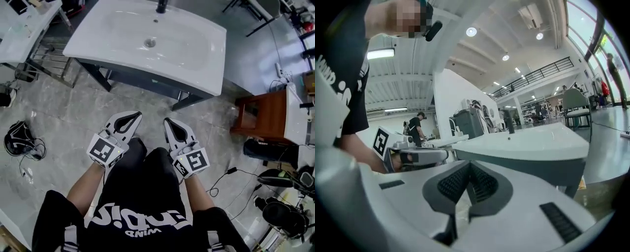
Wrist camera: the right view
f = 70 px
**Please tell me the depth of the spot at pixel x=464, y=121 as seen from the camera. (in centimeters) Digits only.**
167.2

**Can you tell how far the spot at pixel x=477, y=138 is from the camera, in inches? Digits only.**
25.9

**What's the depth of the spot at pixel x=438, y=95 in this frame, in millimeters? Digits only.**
1660

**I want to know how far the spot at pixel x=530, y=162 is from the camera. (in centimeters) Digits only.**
16.7

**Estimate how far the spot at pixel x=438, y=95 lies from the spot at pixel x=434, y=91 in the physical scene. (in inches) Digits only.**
8.0

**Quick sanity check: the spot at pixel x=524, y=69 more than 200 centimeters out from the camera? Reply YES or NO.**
YES

